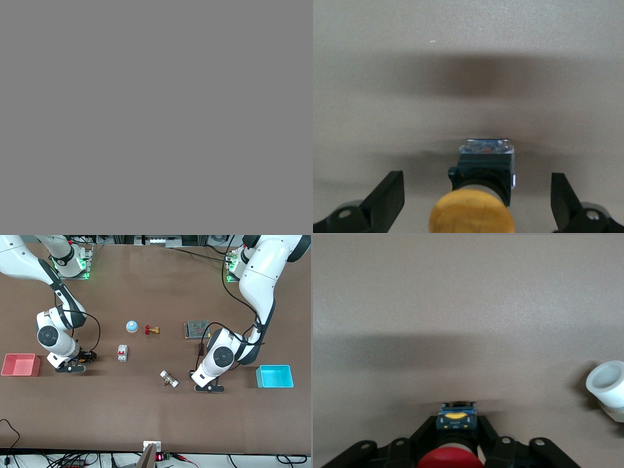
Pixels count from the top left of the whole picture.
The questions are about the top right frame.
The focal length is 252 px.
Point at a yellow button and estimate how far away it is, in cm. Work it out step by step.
Pixel: (472, 223)
Edges: (430, 215), (511, 215)
Span in pixels = 511 − 430 = 81 px
True span ≈ 3.6 cm
Distance from the camera = focal length × true span / span in pixels = 252 × 3.6 / 81 = 11.2 cm
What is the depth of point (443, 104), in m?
0.178
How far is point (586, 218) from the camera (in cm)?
10.2
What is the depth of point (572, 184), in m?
0.188
